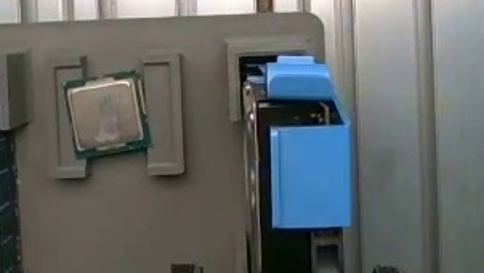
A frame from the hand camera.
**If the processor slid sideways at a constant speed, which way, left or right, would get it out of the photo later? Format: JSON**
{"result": "right"}

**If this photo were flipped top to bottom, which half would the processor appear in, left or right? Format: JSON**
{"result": "left"}

